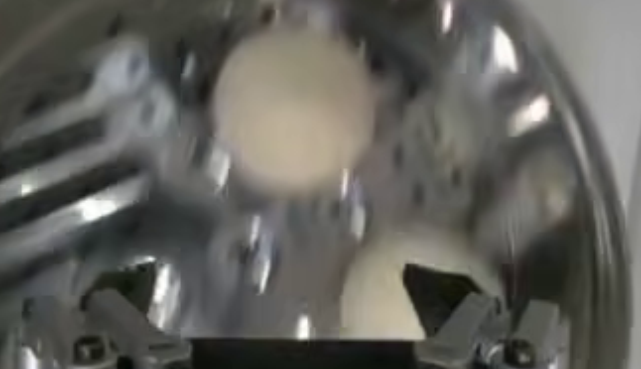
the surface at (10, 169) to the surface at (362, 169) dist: 0.169 m.
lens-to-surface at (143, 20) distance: 0.311 m.
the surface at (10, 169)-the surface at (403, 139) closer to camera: The surface at (10, 169).
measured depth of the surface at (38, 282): 0.283 m.
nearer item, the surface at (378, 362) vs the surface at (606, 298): The surface at (378, 362).
